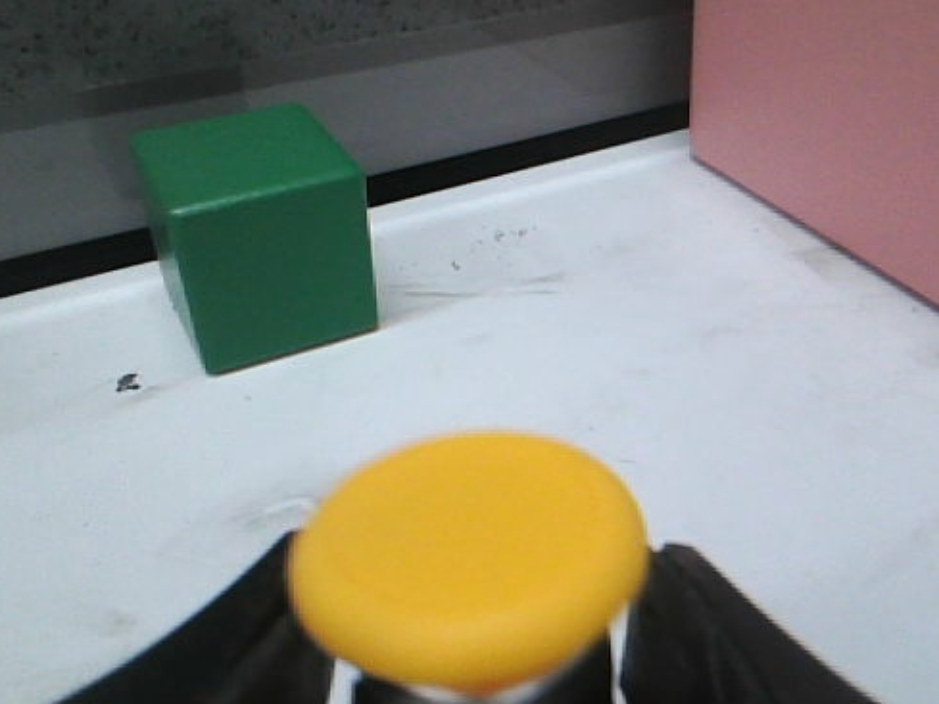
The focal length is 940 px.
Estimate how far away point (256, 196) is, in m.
0.226
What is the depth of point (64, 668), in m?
0.179
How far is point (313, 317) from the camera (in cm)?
25.2
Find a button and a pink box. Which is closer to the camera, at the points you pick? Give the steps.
Button: pixel (473, 559), depth ≈ 9.2 cm
Pink box: pixel (922, 114), depth ≈ 24.9 cm
Comparison: 9.2 < 24.9
Answer: button
